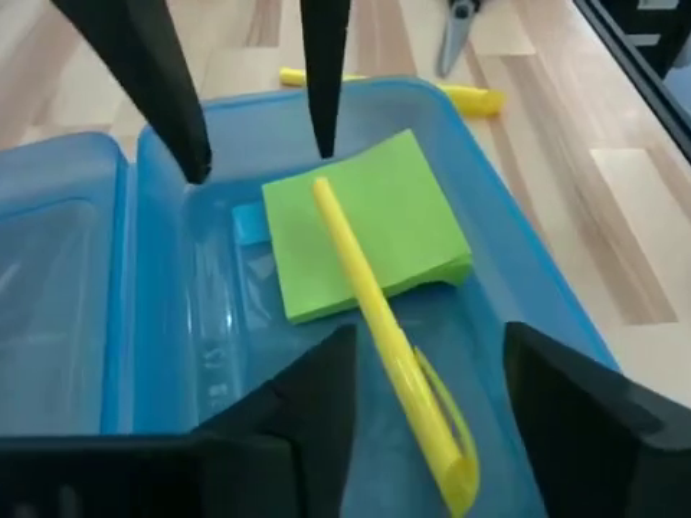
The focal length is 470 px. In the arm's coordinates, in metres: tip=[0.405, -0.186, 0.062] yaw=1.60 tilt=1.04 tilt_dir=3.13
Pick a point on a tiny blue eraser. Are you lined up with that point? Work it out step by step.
Tiny blue eraser: pixel (249, 217)
Spot straight below the gripper: (405, 443)
Offset right in the image: about -0.071 m
Offset up in the image: about 0.102 m
Image right, in the arm's axes = (cos(yaw), sin(yaw)) = (cos(1.60), sin(1.60)) = (-0.029, 1.000)
Image up, in the arm's axes = (-sin(yaw), cos(yaw)) = (-1.000, -0.029)
Move = offset right * image right + offset up * image up = -0.071 * (-0.029, 1.000) + 0.102 * (-1.000, -0.029) = (-0.100, -0.074) m
Goal = tip + move = (0.405, -0.186) + (-0.100, -0.074) = (0.305, -0.260) m
Length of the move = sqrt((-0.100)^2 + (-0.074)^2) = 0.124 m
Lined up (within 0.02 m)? 0.124 >= 0.02, so no
